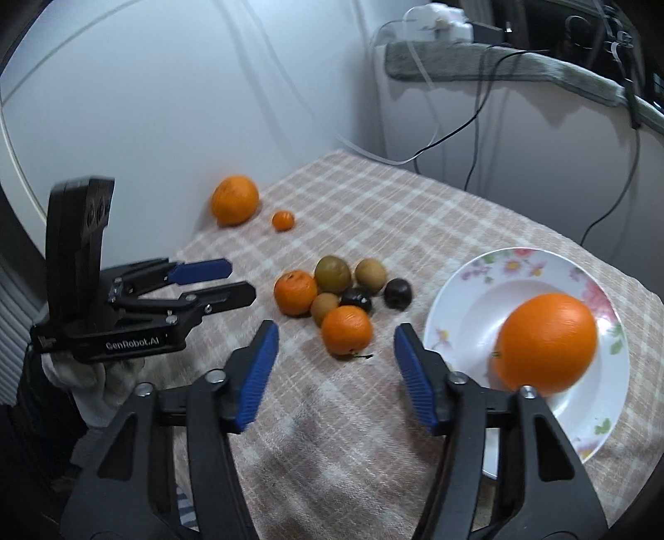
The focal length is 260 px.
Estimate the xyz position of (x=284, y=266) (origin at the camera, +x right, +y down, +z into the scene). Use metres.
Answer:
(-0.051, 0.004, 0.263)

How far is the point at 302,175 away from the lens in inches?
15.78

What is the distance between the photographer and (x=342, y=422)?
0.482 feet

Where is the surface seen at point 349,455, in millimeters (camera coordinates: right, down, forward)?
(10, 124, 130)

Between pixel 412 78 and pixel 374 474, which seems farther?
pixel 412 78

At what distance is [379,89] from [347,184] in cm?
27.8

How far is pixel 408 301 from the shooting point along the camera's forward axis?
194mm

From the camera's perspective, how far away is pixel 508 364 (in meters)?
0.110

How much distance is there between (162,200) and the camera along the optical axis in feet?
0.984

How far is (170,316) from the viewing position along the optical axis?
0.118m

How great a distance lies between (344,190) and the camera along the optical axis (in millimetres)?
343

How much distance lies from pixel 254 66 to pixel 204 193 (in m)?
0.212

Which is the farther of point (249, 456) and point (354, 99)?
point (354, 99)

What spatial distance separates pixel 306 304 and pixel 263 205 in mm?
215

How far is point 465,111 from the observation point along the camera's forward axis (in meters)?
0.344

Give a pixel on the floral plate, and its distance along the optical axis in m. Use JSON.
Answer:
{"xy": [469, 287], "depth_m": 0.171}

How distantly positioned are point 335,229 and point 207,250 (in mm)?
175

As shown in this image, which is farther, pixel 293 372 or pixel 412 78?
pixel 412 78
